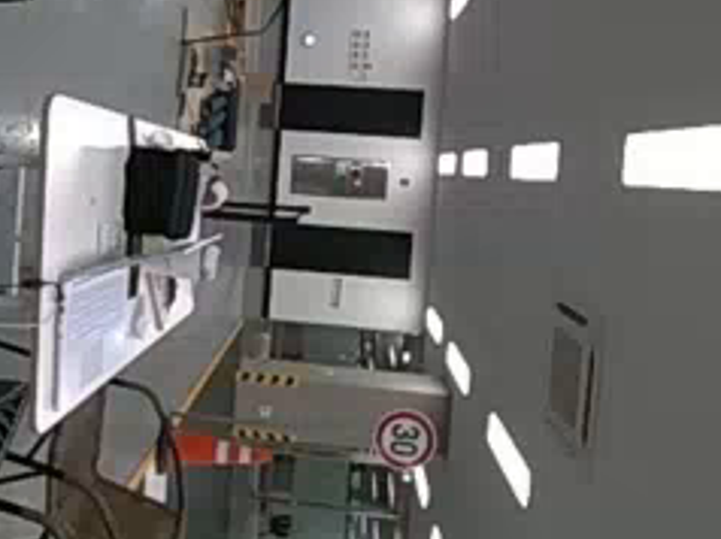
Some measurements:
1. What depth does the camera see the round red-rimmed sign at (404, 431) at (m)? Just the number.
4.79
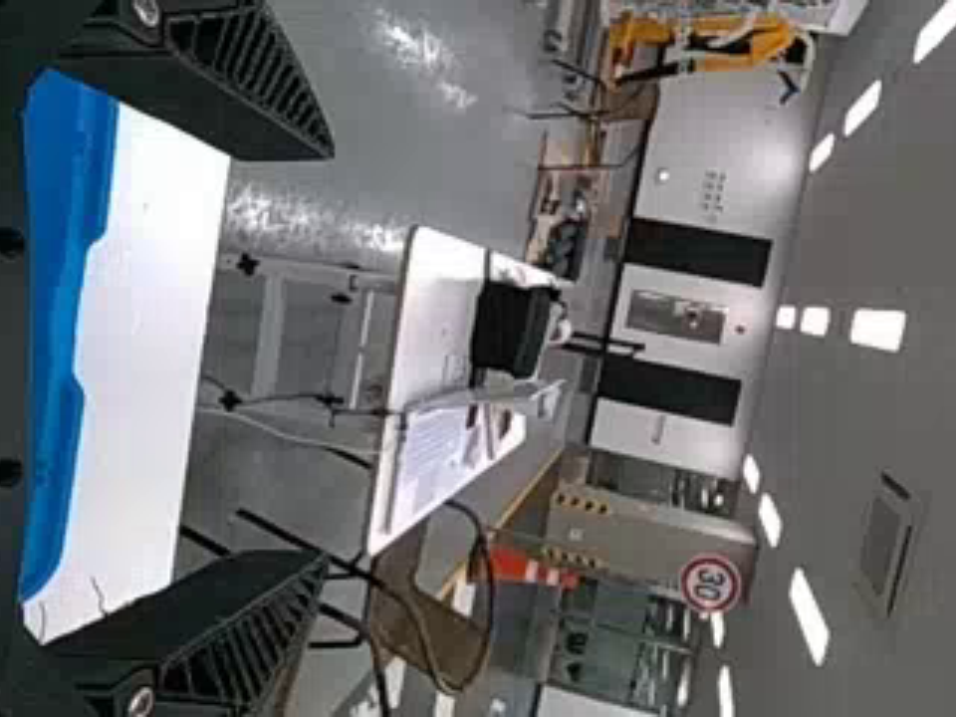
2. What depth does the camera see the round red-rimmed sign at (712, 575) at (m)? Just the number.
4.82
